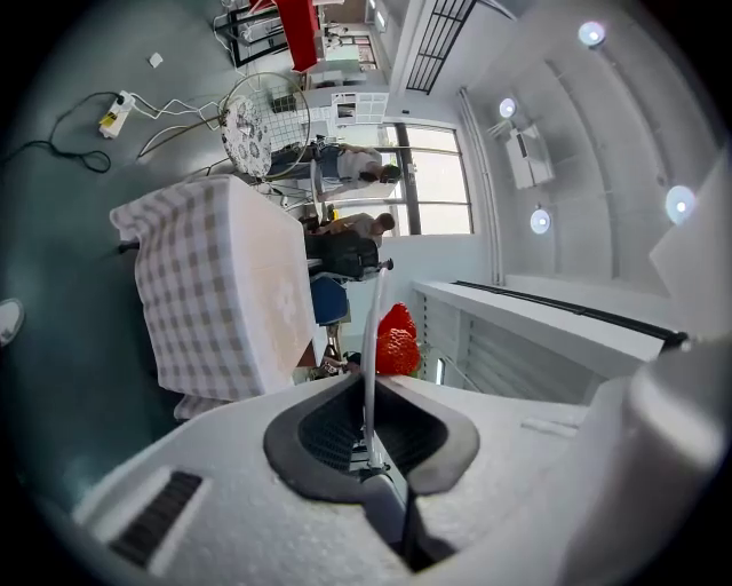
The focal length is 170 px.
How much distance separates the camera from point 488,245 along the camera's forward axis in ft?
14.020

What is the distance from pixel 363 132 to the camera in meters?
3.853

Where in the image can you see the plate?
[373,319]

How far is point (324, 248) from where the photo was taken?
148.3 cm

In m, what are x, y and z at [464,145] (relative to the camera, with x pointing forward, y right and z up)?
(3.828, 2.916, 4.241)

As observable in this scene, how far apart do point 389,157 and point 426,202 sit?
1.608m

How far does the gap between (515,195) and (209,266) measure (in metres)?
6.358

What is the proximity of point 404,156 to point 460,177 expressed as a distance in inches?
71.78

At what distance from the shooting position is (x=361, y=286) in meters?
4.071

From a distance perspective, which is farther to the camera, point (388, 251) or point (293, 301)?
point (388, 251)

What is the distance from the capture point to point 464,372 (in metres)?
2.544

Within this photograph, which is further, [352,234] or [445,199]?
[445,199]

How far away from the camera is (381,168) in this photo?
1.349m

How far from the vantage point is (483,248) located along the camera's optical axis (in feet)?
14.051

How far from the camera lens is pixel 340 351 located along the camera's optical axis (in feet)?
12.887

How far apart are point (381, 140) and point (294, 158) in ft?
13.288

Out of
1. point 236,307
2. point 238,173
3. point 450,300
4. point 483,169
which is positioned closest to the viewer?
point 236,307

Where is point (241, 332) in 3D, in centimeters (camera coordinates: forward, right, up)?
(34.3, -29.0, -10.3)
